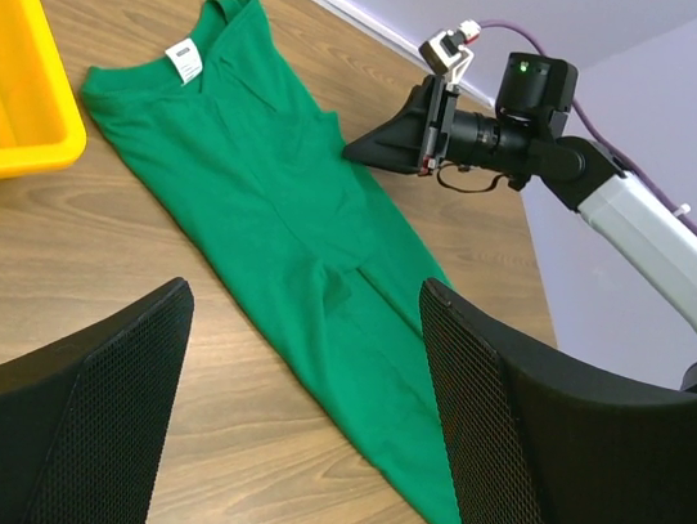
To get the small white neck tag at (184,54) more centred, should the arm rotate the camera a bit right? no
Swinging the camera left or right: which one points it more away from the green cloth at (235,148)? right
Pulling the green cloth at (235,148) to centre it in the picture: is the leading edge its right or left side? right
